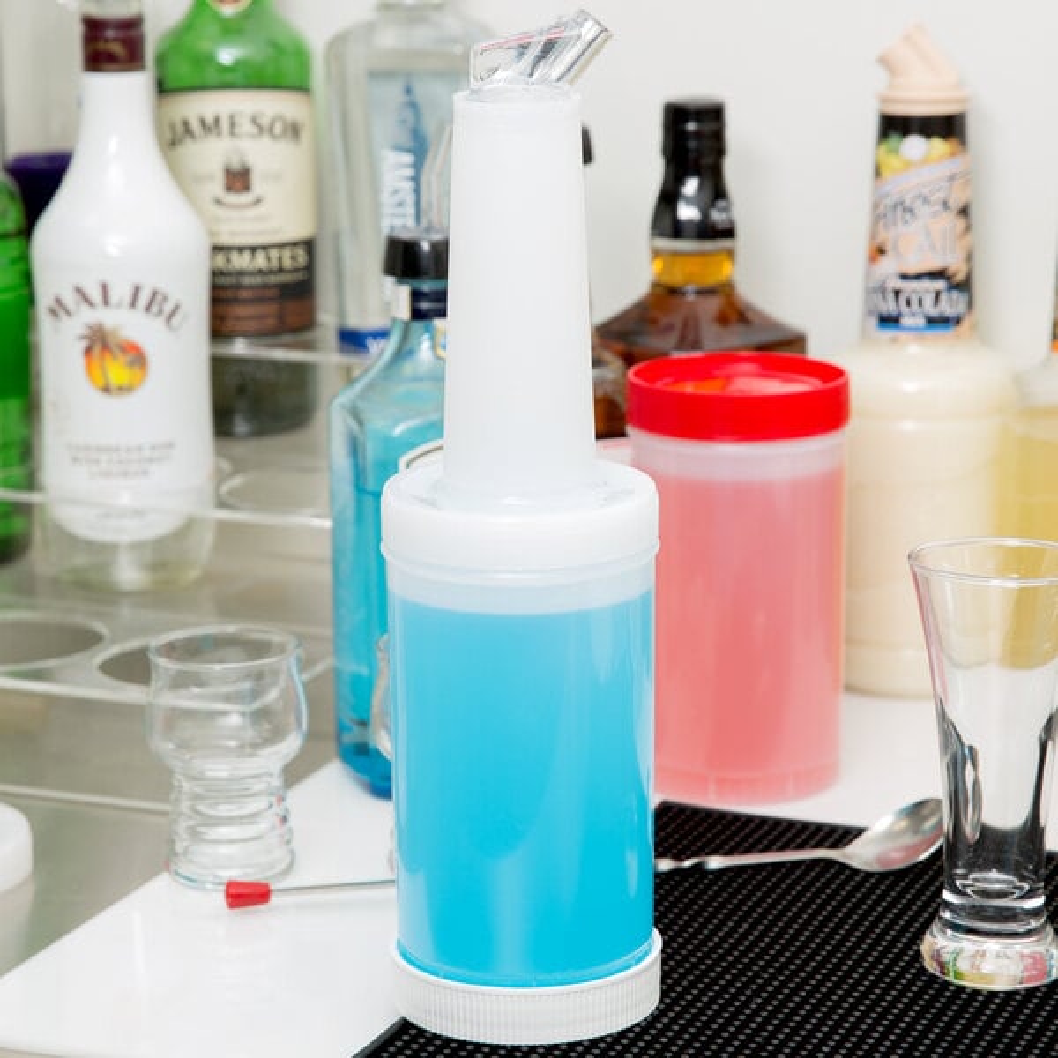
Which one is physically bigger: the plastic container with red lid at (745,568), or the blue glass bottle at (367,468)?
The blue glass bottle.

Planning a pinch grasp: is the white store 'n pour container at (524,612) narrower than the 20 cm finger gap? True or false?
True.

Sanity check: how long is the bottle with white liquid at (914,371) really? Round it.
29 cm.

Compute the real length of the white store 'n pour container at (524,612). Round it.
33 cm.

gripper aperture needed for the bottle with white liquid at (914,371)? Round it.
7 cm.

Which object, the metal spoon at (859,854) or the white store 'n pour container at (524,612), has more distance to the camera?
The metal spoon.

